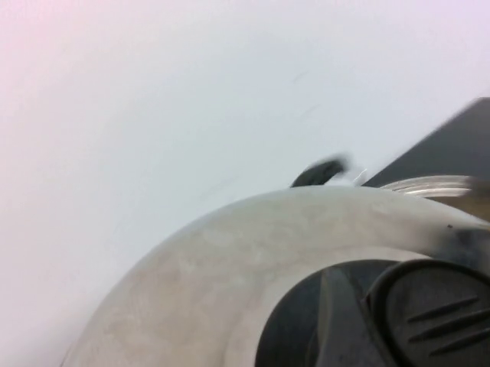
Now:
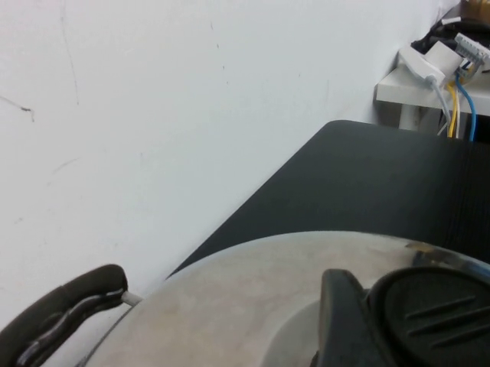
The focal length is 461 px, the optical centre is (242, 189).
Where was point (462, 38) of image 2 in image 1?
out of view
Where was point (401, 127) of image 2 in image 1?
out of view
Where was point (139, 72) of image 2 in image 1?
[334, 63]
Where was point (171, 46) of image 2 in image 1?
[354, 44]
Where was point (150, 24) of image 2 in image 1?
[343, 32]
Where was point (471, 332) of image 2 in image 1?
on the gripper
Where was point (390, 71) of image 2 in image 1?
out of view
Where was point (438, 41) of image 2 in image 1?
out of view
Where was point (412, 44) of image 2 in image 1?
out of view
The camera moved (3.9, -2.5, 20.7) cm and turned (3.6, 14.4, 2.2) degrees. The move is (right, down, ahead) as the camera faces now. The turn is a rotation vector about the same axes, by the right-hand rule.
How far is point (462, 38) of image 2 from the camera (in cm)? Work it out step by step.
Match in image 1: out of view, so can't triangulate
Depth: about 87.9 cm
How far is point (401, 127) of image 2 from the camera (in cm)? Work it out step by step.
Match in image 1: out of view, so can't triangulate
Depth: about 91.7 cm
